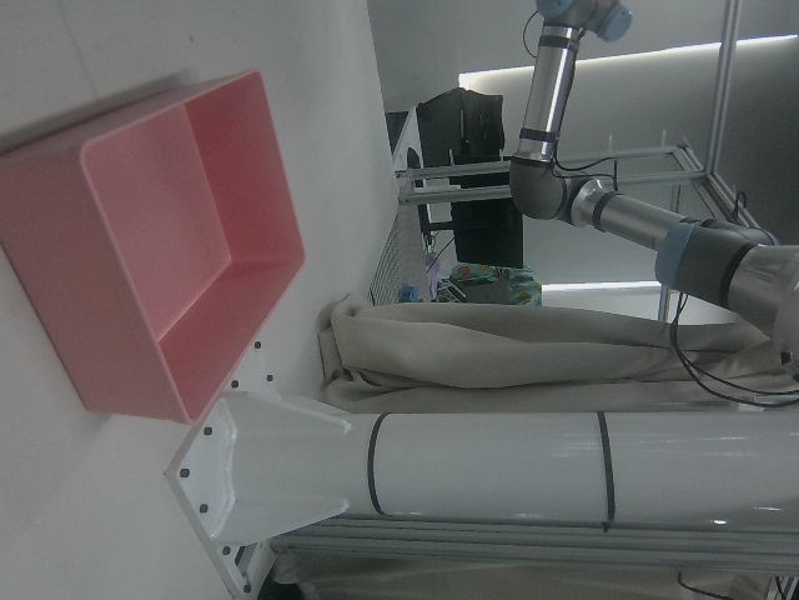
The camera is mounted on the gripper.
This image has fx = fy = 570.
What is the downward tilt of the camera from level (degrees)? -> 12
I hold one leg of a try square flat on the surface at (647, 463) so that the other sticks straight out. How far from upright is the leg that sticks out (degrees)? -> 86
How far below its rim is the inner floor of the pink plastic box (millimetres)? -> 97
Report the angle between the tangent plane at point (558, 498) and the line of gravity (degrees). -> 1
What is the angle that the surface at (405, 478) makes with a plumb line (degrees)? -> 2
